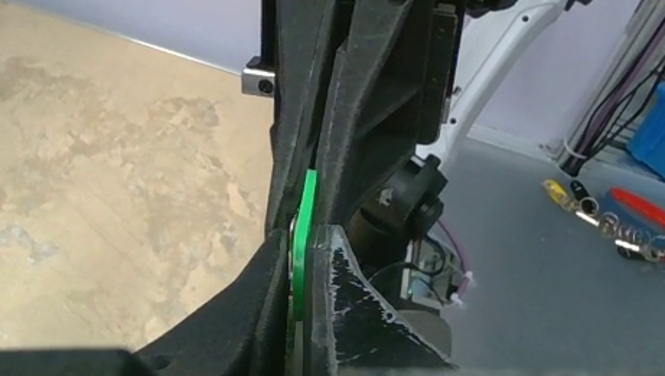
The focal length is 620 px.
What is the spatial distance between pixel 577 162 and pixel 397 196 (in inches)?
16.13

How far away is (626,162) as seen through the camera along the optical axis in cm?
90.3

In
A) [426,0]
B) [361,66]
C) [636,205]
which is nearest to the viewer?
[361,66]

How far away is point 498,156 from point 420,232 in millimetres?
310

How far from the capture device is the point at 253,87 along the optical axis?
0.24 metres

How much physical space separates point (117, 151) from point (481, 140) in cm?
47.5

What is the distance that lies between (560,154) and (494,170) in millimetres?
116

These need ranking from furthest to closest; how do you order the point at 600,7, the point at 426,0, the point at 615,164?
the point at 615,164 > the point at 600,7 > the point at 426,0

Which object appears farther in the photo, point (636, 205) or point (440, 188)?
point (636, 205)

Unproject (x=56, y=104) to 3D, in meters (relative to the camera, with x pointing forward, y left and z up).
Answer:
(0.703, 0.313, 0.096)

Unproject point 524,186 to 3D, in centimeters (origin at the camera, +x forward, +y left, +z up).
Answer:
(80.6, -24.9, 0.3)

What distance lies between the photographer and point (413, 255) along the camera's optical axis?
0.63m

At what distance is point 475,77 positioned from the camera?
20.87 inches

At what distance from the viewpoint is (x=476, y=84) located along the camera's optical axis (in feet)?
1.75

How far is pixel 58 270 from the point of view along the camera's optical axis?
1.838 feet

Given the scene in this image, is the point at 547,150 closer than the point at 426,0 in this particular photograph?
No

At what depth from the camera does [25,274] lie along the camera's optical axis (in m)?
0.55

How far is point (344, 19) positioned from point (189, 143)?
558 mm

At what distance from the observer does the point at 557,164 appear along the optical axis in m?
0.86

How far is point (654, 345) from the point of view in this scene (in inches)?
26.36

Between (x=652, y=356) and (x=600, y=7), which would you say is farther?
(x=600, y=7)

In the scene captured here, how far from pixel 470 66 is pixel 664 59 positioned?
1.193ft

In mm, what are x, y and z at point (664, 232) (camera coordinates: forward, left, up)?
(797, -426, -57)
